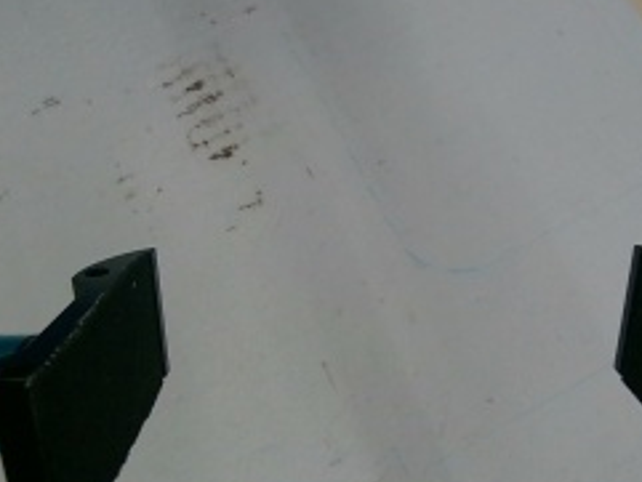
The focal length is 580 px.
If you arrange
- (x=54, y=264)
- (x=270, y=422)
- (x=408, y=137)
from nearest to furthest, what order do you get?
(x=270, y=422) → (x=54, y=264) → (x=408, y=137)

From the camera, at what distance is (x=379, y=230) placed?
305mm

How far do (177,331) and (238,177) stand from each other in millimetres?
87

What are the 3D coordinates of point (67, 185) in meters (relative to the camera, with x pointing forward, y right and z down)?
(0.310, -0.135, -0.030)

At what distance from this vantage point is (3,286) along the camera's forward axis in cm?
29.3

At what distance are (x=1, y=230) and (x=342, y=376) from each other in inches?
7.53

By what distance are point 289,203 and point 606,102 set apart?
19.3 cm

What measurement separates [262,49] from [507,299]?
0.197 meters

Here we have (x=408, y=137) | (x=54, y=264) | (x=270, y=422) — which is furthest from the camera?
(x=408, y=137)

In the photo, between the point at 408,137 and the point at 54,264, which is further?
the point at 408,137

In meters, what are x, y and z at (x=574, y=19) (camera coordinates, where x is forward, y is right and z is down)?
(0.349, 0.154, -0.135)

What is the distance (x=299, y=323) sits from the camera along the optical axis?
289 millimetres

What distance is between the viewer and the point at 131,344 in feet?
0.294

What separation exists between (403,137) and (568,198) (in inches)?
3.77

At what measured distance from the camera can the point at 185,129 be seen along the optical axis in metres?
0.321

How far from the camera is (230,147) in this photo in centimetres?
31.8

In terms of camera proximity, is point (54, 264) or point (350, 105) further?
point (350, 105)

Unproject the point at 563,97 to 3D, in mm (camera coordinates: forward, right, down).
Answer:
(332, 140, -83)

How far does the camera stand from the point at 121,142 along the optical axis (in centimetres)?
31.8

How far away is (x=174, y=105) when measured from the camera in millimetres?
325

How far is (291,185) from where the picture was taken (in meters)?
0.312

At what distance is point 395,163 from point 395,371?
0.366 ft

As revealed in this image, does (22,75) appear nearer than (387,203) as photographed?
No
